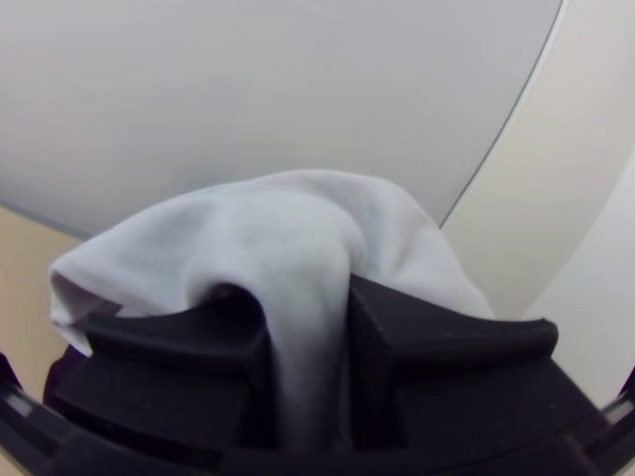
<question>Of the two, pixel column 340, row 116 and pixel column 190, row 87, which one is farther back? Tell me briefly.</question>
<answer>The more distant is pixel column 340, row 116.</answer>
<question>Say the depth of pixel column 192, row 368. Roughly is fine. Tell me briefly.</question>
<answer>Its depth is about 0.04 m.</answer>
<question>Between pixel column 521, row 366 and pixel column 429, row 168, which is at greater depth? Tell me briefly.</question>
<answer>Pixel column 429, row 168 is deeper.</answer>
